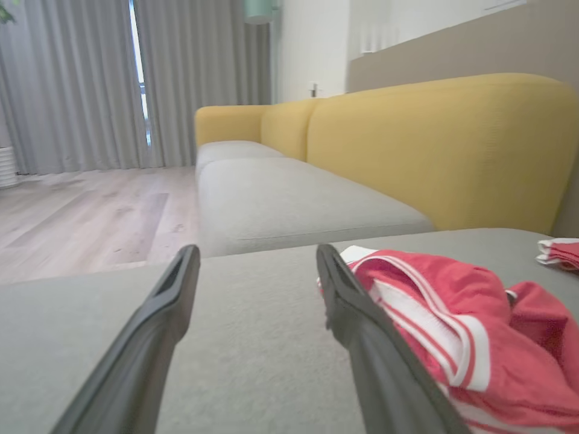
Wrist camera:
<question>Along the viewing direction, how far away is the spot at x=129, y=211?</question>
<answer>roughly 182.5cm</answer>
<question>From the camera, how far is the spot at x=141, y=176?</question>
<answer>roughly 295.2cm</answer>
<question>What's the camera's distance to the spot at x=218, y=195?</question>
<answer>roughly 90.6cm</answer>
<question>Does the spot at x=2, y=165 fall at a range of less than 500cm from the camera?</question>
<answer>yes</answer>
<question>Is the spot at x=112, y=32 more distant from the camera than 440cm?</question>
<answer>no</answer>
